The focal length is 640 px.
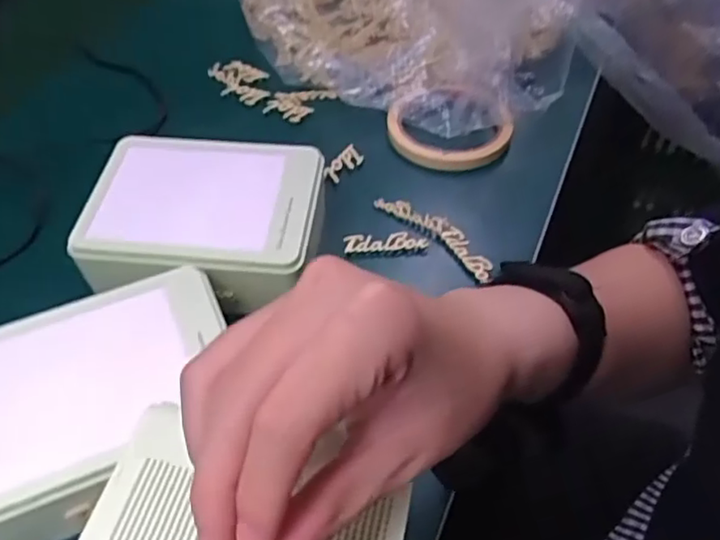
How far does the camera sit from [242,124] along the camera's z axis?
1.715 feet

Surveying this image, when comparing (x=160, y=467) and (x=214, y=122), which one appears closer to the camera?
(x=160, y=467)

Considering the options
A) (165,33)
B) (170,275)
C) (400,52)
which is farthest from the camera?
(165,33)

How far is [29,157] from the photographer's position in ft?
1.572

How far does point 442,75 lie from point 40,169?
0.321 m

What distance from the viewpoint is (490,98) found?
1.574 ft

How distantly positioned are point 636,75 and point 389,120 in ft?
0.634

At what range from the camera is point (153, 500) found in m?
0.224

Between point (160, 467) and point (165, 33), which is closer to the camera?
point (160, 467)

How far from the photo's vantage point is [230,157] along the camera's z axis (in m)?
0.415

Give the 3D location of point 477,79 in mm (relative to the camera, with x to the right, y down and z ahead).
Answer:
(88, -142, 479)

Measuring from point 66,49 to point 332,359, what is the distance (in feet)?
1.668

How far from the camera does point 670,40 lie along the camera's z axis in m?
0.670

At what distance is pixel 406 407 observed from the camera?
186 millimetres

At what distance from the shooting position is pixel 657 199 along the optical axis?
101.8 centimetres

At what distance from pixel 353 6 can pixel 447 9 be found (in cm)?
9.1

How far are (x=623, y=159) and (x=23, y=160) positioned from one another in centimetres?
81.9

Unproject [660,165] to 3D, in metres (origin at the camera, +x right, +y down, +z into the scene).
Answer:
(0.459, -0.160, 0.987)

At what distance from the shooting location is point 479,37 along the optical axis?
53.8 centimetres

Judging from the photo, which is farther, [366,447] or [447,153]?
[447,153]

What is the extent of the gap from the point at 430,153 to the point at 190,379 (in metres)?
0.331

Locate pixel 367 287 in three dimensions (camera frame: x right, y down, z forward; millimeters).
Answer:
(2, 5, 171)

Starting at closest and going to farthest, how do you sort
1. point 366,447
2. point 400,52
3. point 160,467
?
1. point 366,447
2. point 160,467
3. point 400,52
